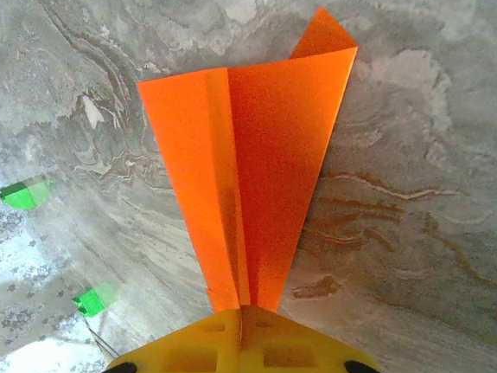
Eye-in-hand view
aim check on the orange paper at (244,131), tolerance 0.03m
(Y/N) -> N
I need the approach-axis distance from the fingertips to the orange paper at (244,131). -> 2.3cm
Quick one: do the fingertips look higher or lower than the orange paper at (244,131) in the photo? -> lower
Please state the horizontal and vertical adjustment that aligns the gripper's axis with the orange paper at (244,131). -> 0.1cm right, 4.8cm up
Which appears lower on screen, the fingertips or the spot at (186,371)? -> the spot at (186,371)
